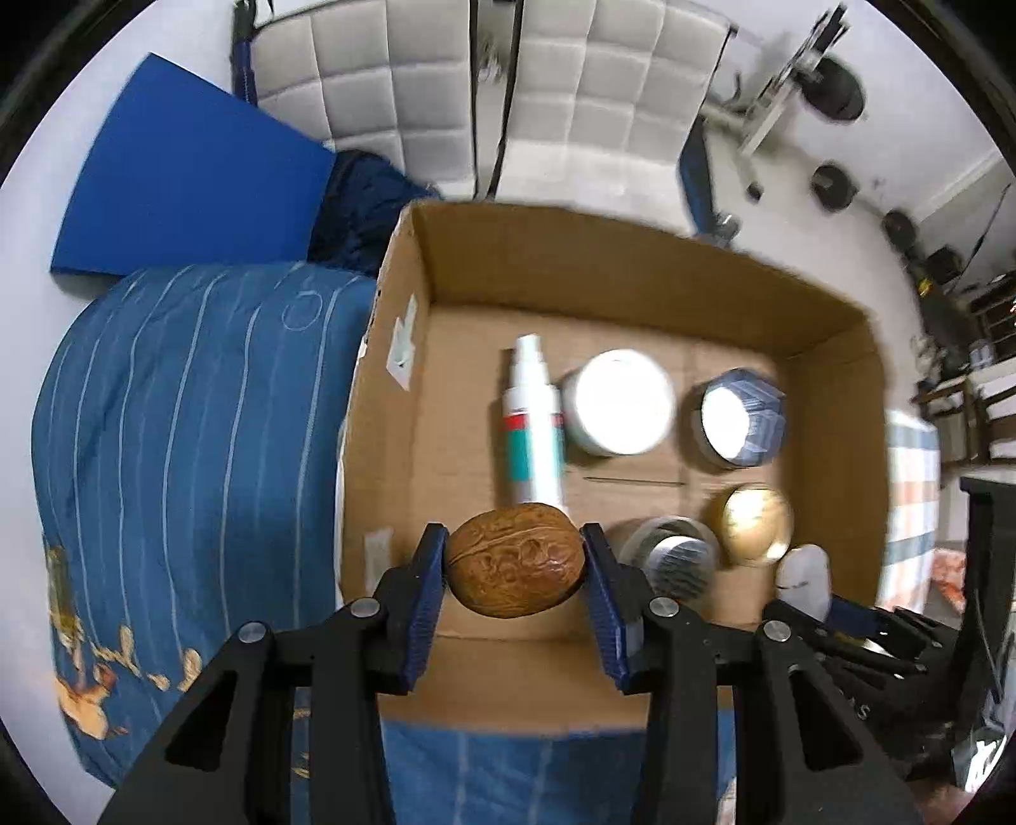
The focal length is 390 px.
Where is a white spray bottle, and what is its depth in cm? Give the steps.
Position in the image: (531, 425)
Opposite edges: (506, 426), (559, 423)
Size in pixels = √((559 − 506)² + (426 − 423)²) = 53 px
True size ≈ 3.4 cm
Depth = focal length × true size / size in pixels = 390 × 3.4 / 53 = 25.0 cm
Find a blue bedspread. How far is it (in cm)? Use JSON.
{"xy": [190, 413], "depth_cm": 24.4}
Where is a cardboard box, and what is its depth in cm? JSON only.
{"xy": [635, 279], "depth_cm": 23.5}
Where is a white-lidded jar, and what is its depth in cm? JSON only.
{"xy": [618, 403], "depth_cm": 24.0}
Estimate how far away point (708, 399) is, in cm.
24.9
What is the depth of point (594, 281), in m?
0.24
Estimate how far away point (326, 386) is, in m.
0.26
